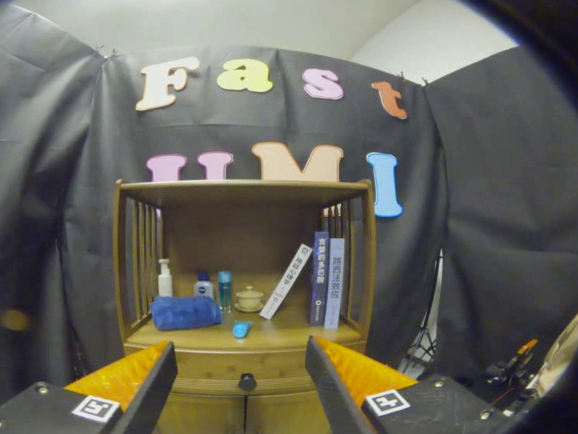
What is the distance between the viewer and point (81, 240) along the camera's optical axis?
0.678m

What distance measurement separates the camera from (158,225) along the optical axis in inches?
30.54

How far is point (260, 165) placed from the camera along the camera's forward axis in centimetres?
93.0

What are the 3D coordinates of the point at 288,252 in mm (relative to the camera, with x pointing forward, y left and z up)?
(878, 1, -140)

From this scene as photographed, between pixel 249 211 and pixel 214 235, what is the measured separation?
151 mm

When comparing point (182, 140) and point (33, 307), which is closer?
point (33, 307)

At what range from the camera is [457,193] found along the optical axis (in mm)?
1128

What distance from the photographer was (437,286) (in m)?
1.147

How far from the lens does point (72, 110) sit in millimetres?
653

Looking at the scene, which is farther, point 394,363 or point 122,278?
point 394,363

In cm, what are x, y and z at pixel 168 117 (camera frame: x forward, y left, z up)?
(89.2, 46.6, 48.7)

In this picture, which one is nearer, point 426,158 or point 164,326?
point 164,326

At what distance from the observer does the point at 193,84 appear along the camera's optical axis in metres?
0.942

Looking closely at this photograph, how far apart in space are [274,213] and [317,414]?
0.732 meters

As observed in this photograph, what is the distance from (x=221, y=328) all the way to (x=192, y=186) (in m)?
0.405

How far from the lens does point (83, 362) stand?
58.2 centimetres

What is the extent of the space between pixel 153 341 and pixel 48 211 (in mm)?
653

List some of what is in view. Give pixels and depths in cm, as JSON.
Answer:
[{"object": "rolled blue towel", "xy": [185, 311], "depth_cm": 54.2}, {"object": "small lidded cup", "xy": [249, 299], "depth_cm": 71.9}, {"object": "countertop", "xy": [282, 336], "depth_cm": 54.1}, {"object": "dark round knob", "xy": [247, 382], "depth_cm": 40.3}, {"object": "wooden cabinet", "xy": [243, 424], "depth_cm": 41.3}]
